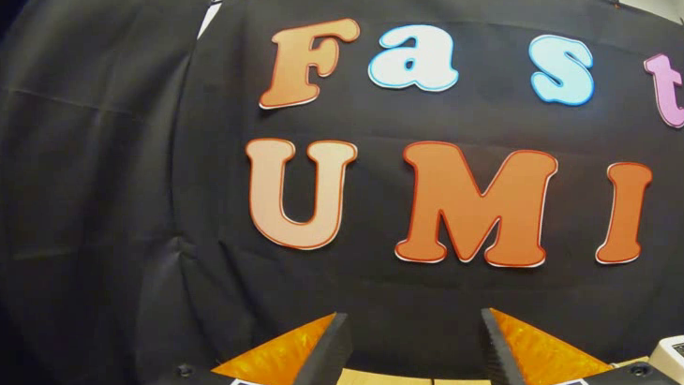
Prompt: Is the distance from the camera to the spot at pixel (x=612, y=129) smaller than the distance from the camera to the spot at pixel (x=401, y=38)? Return a boolean.
Response: True

Prompt: If you measured from the camera, how much farther would the spot at pixel (x=166, y=100) be than the spot at pixel (x=438, y=46) in inches?
Response: 6.8 inches.

Prompt: what depth is the spot at pixel (x=536, y=214) at
(Unit: inches)
Response: 22.8 inches.

